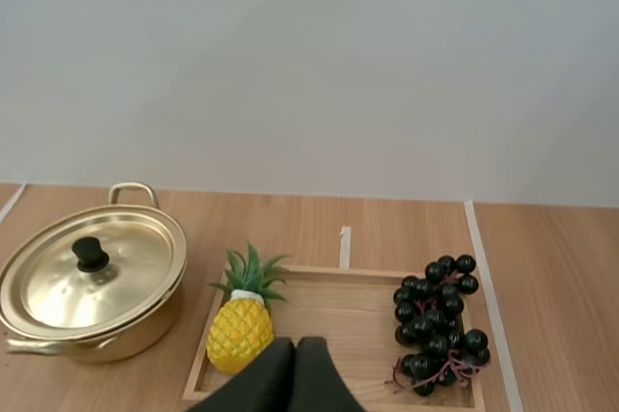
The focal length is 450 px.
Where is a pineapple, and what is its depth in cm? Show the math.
Location: (241, 334)
Opposite edges: (224, 372), (259, 256)
Apparent span = √((259 − 224)² + (372 − 256)²) = 121 px
Real span ≈ 11.3 cm
Distance from the camera = focal length × real span ÷ apparent span = 450 × 11.3 ÷ 121 = 42.0 cm
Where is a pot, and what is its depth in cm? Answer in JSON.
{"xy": [87, 292], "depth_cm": 40.4}
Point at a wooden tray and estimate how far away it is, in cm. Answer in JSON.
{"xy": [341, 305], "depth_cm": 48.0}
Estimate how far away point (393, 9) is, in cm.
44.9
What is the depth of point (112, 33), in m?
0.47
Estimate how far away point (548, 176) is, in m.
0.58
